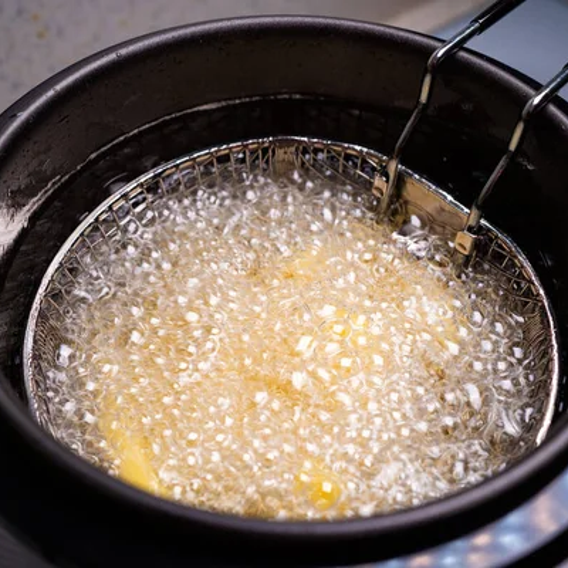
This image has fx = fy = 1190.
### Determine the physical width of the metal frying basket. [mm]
about 150 mm

